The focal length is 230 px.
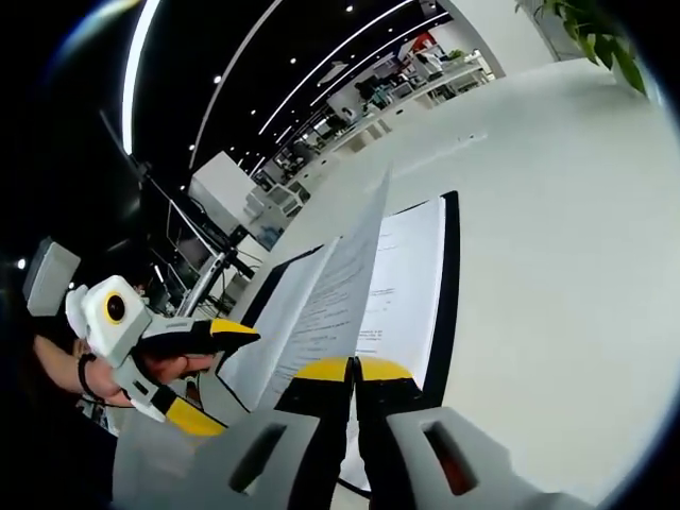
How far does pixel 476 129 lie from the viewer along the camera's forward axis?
33.5 centimetres

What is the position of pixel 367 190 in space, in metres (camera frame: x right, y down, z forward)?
(0.042, -0.158, 0.495)

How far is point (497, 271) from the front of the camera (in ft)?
0.478

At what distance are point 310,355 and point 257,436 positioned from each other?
0.176 meters

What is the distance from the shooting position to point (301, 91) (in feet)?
14.490

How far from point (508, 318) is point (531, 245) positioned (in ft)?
0.213

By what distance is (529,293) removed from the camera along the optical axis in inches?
4.51

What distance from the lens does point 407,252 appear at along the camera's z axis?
23.1 centimetres

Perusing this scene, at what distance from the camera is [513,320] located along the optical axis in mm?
113

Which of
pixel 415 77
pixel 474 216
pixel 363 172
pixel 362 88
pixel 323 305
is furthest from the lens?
pixel 362 88

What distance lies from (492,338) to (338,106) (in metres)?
5.850

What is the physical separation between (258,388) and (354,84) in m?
5.864

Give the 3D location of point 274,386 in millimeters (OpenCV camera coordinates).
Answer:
(-84, 143, 216)

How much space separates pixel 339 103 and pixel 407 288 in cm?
578.9

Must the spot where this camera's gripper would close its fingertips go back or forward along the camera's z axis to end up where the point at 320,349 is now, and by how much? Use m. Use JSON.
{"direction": "forward", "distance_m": 0.083}

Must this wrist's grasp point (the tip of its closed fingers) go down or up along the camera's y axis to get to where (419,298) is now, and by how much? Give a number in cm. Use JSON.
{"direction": "up", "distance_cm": 3.0}

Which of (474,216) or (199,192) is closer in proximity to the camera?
(474,216)

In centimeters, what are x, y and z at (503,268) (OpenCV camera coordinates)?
(11.9, 0.6, 14.4)

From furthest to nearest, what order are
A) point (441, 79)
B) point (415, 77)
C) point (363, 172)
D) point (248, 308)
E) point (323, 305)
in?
point (415, 77) → point (441, 79) → point (363, 172) → point (248, 308) → point (323, 305)

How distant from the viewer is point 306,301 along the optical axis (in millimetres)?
302

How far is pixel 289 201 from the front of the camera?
327.8cm

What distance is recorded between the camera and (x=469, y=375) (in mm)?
112

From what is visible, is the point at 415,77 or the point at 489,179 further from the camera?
the point at 415,77

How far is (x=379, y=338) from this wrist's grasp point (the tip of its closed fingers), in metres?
0.052

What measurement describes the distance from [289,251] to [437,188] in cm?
41.8

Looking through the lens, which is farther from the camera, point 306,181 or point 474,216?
point 306,181

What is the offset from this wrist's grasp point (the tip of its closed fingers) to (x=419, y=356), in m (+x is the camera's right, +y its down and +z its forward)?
(0.044, 0.004, 0.013)
